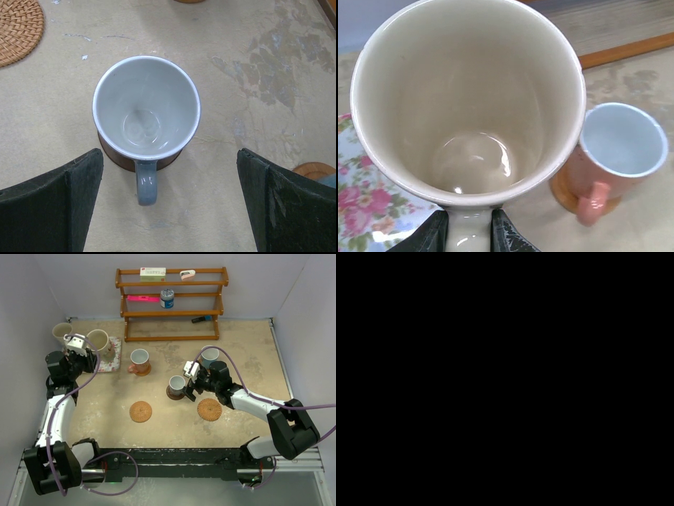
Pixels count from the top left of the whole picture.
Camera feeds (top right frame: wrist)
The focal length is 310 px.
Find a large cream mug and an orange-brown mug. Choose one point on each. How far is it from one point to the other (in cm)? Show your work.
Large cream mug: at (468, 97), depth ~ 17.9 cm
Orange-brown mug: at (619, 147), depth ~ 33.2 cm
Gap across the image ~ 15.5 cm
Depth gap = 33.2 - 17.9 = 15.3 cm
Straight-line distance = sqrt(gap across the image**2 + depth gap**2) = sqrt(15.5**2 + 15.3**2) = 21.8 cm
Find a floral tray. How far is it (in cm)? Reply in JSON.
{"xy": [343, 212], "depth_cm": 35.5}
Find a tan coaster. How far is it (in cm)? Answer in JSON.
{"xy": [562, 199], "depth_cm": 36.4}
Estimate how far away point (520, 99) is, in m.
0.167
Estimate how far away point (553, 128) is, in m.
0.142
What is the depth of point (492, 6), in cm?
13.6
